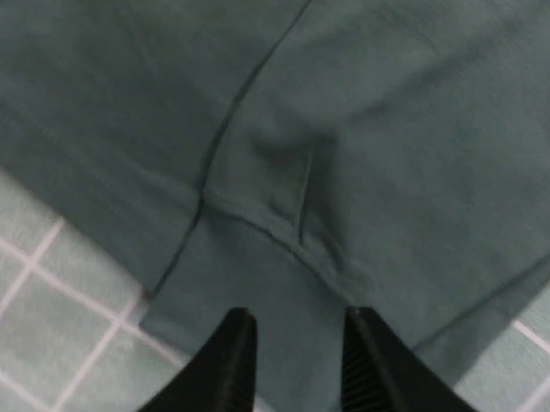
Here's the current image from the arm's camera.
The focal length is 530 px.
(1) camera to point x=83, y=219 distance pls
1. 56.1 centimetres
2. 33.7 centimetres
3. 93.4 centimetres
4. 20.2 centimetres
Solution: 4.
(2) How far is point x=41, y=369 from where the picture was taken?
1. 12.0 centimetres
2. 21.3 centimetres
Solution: 2.
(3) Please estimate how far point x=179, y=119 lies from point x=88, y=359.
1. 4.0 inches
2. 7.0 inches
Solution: 1.
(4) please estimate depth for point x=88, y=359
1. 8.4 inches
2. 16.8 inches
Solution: 1.
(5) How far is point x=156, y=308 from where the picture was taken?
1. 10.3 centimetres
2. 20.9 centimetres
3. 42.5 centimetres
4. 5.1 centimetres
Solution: 2.
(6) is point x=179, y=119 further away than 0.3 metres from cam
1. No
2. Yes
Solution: 1.
